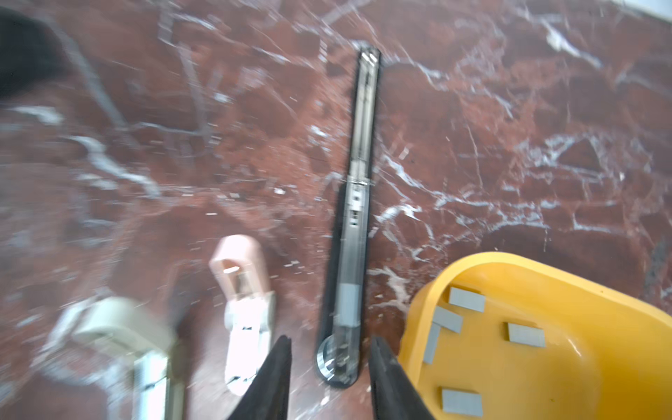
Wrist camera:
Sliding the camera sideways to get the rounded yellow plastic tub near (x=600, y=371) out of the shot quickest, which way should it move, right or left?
left
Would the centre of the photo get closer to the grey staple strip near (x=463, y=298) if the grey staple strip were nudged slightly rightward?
no
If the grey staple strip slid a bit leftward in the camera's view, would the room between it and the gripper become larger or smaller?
smaller
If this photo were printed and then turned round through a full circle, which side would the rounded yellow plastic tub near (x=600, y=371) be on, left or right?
right
